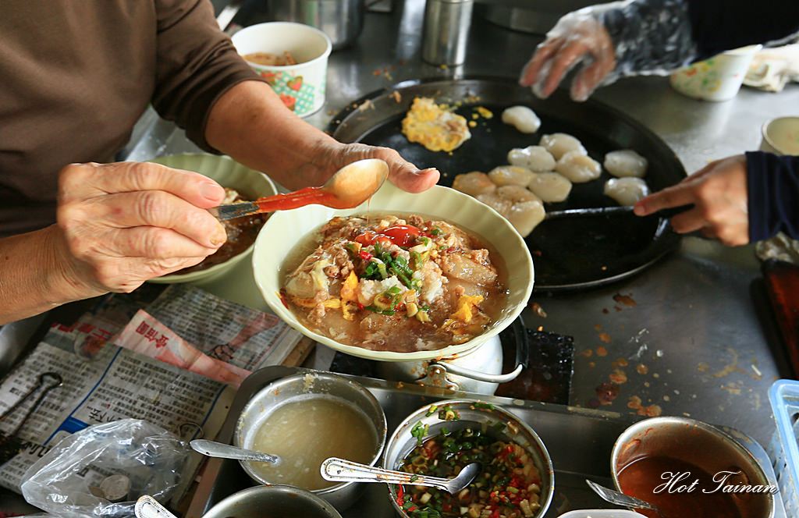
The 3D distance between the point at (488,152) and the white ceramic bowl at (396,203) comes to 31 centimetres.
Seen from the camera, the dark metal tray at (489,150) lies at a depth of 94 centimetres.
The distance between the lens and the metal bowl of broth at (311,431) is 59 centimetres.
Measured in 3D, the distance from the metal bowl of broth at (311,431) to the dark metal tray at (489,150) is 45 centimetres.
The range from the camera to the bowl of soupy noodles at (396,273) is 58 centimetres.
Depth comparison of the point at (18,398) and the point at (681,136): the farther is the point at (681,136).
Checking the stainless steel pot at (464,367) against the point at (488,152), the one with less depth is the stainless steel pot at (464,367).
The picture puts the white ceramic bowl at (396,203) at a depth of 64 centimetres.
